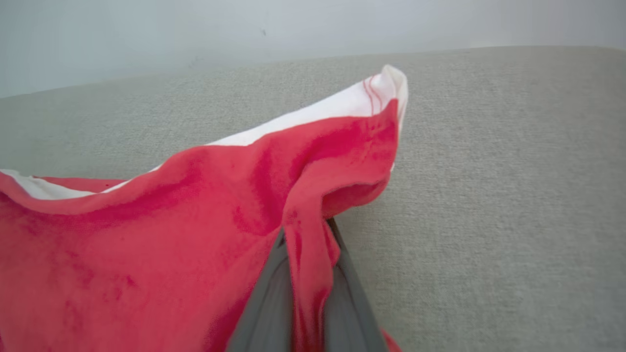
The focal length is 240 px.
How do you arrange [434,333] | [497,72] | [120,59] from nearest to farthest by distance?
[434,333] → [497,72] → [120,59]

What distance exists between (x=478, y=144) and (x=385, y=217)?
96 mm

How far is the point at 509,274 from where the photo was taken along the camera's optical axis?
0.135 metres

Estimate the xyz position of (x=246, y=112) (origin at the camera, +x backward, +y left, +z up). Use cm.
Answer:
(-22.9, 6.1, 6.0)

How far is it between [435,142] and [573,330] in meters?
0.135

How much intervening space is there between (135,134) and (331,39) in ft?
1.274

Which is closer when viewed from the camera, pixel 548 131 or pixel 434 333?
pixel 434 333

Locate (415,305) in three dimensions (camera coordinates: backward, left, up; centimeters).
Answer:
(-13.3, -5.9, -7.3)

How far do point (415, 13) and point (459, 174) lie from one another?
0.367 m

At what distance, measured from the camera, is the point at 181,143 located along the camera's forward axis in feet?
0.709

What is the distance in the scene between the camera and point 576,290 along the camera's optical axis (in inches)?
5.01

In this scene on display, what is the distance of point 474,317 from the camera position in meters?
0.127

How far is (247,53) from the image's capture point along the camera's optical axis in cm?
52.1

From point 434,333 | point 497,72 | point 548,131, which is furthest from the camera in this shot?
point 497,72

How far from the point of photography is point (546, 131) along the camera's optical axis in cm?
18.1

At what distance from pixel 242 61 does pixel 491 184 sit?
53.5 cm

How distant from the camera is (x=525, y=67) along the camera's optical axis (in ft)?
0.735

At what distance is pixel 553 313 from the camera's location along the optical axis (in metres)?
0.123

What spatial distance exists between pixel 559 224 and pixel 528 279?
4.5 cm

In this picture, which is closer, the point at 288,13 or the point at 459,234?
the point at 459,234

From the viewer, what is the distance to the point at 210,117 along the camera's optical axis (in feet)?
0.758

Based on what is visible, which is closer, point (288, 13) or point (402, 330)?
point (402, 330)

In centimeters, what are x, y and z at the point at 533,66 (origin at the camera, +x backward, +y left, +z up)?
(-22.3, -21.7, 10.5)
